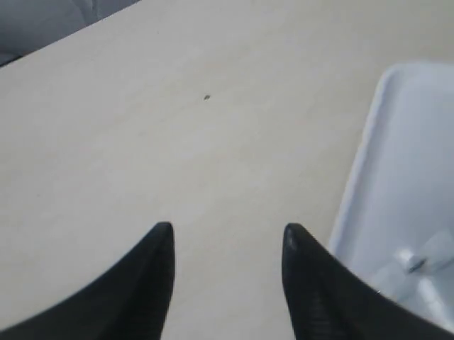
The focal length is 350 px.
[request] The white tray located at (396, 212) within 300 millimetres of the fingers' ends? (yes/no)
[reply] yes
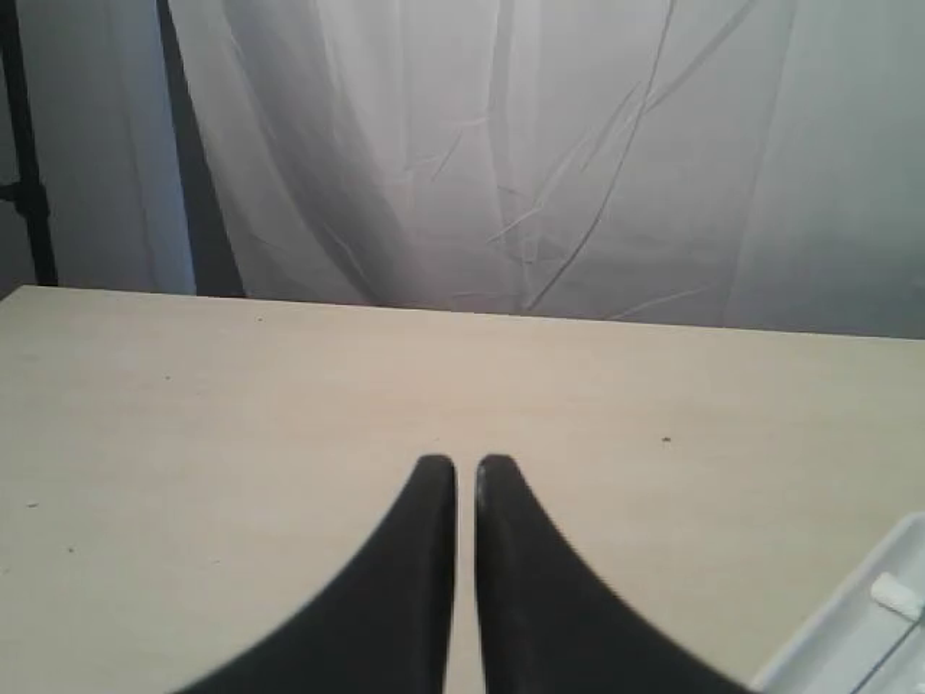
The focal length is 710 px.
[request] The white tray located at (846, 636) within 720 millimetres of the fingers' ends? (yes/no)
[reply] yes
